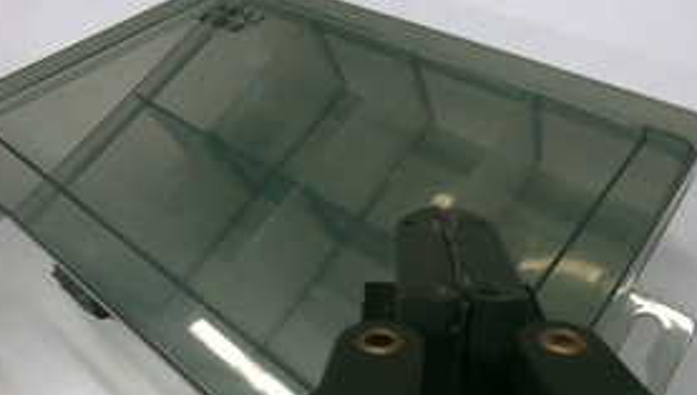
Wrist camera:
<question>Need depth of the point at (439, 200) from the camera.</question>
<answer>about 20.5cm</answer>
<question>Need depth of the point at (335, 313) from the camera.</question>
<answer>about 19.3cm</answer>
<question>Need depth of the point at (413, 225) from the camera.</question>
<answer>about 11.1cm</answer>
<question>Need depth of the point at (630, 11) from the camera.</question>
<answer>about 22.4cm</answer>
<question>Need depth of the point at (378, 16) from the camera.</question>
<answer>about 20.9cm</answer>
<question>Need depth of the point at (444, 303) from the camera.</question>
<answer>about 8.0cm</answer>
